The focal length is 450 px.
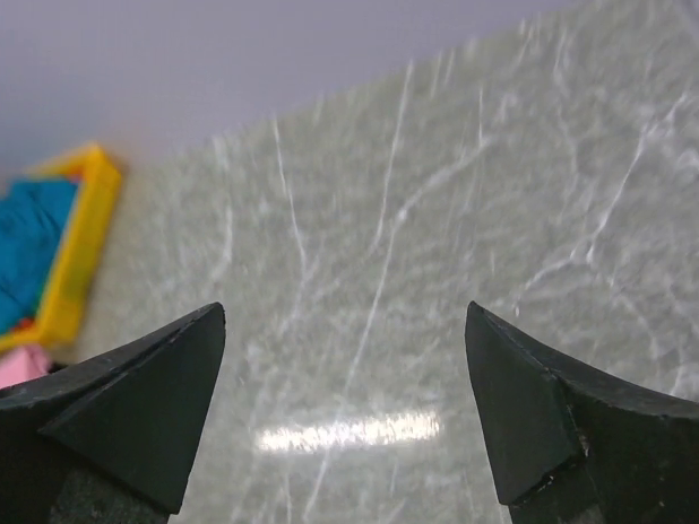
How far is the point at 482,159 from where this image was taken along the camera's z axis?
0.541 meters

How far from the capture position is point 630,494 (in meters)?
0.061

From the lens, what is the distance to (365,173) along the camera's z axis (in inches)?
23.96

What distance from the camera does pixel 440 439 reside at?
0.419m

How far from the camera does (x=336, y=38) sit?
638 millimetres

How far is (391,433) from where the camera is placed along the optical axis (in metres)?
0.441

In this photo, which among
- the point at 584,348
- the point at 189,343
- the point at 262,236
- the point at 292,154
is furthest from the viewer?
the point at 292,154

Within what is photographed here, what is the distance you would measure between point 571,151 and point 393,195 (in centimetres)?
21.4

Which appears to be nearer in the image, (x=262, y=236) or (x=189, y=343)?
(x=189, y=343)

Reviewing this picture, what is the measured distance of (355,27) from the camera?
623 mm

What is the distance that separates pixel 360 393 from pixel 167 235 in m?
0.435

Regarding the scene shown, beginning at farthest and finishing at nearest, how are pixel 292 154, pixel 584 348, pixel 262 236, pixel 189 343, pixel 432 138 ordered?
pixel 292 154 > pixel 262 236 > pixel 432 138 > pixel 584 348 > pixel 189 343

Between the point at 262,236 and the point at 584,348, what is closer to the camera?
the point at 584,348

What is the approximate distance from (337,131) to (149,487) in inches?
24.44

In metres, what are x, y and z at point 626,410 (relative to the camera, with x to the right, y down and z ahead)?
(0.040, 0.022, 0.063)

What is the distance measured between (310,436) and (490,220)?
12.16 inches

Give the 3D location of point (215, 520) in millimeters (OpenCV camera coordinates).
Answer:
(-144, 277, 475)

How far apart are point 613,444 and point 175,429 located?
9.7cm

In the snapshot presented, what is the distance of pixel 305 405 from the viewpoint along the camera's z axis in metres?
0.492

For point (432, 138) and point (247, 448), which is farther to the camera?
point (432, 138)

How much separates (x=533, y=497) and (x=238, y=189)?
667mm

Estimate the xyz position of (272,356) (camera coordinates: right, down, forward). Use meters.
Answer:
(-0.093, 0.114, 0.538)

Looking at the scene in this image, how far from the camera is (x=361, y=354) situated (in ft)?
1.614
